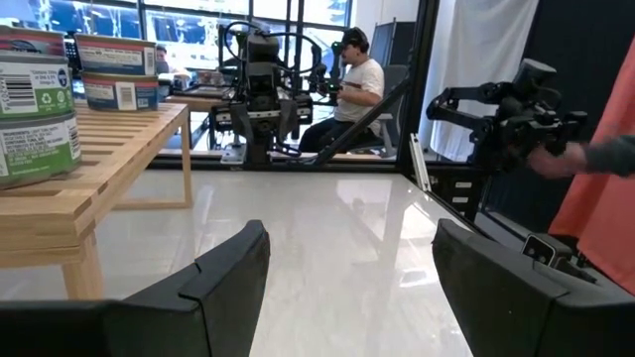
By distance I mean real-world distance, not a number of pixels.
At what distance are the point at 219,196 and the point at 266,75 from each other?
22.1cm

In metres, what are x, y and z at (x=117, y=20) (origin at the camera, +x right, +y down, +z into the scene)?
(-1.881, -1.499, 2.947)

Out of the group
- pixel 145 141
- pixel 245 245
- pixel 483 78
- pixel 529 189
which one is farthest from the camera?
pixel 483 78

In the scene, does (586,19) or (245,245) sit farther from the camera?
(586,19)

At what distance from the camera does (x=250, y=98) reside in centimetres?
55.6

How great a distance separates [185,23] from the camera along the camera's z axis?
303.0cm

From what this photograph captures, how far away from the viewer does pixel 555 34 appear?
193.8cm

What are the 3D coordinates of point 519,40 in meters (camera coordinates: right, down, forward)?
(1.391, -0.990, 2.220)

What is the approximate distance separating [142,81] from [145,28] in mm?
3234

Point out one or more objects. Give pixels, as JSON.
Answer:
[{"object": "person", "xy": [362, 80]}, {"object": "sleeve", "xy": [604, 154]}]

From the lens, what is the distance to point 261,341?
26.8cm

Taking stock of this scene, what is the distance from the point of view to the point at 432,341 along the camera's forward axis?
28.6 cm

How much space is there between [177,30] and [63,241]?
11.393 feet

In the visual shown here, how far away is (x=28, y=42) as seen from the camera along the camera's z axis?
0.35 metres

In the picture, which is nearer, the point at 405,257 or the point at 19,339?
the point at 19,339

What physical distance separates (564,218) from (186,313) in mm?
2367

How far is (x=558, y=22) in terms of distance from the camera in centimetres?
192.7

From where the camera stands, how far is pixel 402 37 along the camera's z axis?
2861mm
